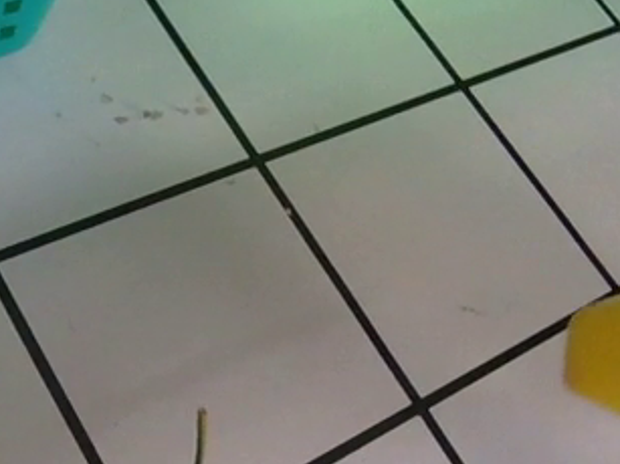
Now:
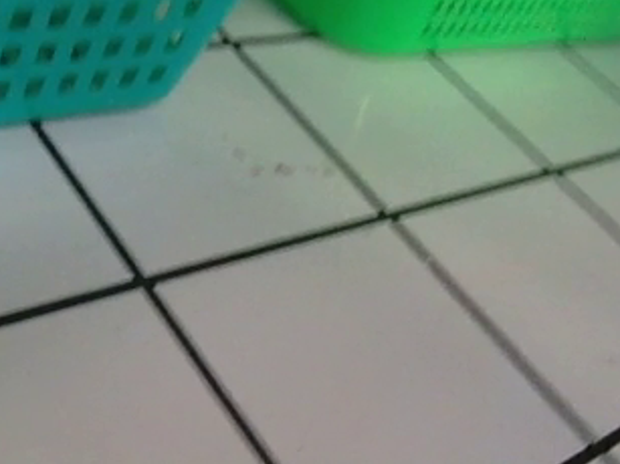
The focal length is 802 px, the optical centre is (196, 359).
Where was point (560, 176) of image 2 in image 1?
[468, 89]
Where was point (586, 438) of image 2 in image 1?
[413, 395]
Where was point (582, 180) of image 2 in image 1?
[494, 93]
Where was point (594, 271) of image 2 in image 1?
[475, 206]
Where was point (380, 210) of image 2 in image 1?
[250, 154]
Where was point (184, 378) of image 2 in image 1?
[15, 359]
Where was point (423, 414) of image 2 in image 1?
[246, 381]
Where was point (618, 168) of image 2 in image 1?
[543, 72]
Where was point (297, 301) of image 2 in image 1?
[140, 268]
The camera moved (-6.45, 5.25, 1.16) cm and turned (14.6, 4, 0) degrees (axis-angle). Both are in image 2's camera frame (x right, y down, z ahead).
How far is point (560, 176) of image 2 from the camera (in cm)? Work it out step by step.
In image 1: (468, 89)
Lens distortion: small
Without the rotation = (468, 89) rotated by (-14.6, -4, 0) degrees = (395, 306)
Shift in x = 395 − 560 = -165 px
Pixels from centre = 395 − 196 = 199 px
Depth = (focal length × move right − pixels from centre × move ahead) / shift = (802 × (-6.45) − 199 × 1.16) / (-165) = (-5172.9 − 230.84) / (-165) = -5403.74 / (-165) = 32.7 cm
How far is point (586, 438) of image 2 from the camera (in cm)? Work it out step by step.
In image 1: (413, 395)
Lens distortion: small
Without the rotation = (413, 395) rotated by (-14.6, -4, 0) degrees = (362, 604)
Shift in x = 362 − 586 = -224 px
Pixels from centre = 362 − 196 = 166 px
Depth = (focal length × move right − pixels from centre × move ahead) / shift = (802 × (-6.45) − 166 × 1.16) / (-224) = (-5172.9 − 192.56) / (-224) = -5365.46 / (-224) = 24.0 cm
